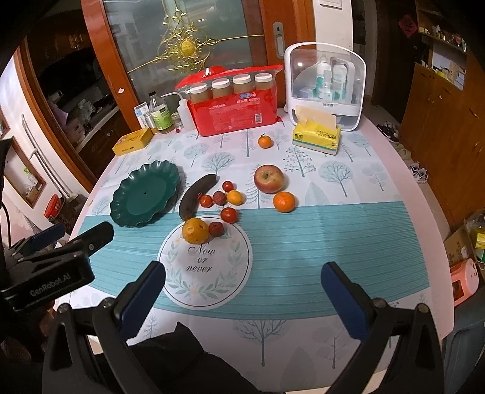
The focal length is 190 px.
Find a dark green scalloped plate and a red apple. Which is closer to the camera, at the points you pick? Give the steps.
Dark green scalloped plate: pixel (142, 195), depth ≈ 48.4 cm
Red apple: pixel (268, 177), depth ≈ 38.8 cm
Depths: 38.8 < 48.4
Closer: red apple
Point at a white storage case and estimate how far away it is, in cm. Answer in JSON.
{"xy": [302, 59], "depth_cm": 41.5}
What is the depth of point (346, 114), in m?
0.468
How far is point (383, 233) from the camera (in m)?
0.314
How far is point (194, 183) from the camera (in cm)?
43.8
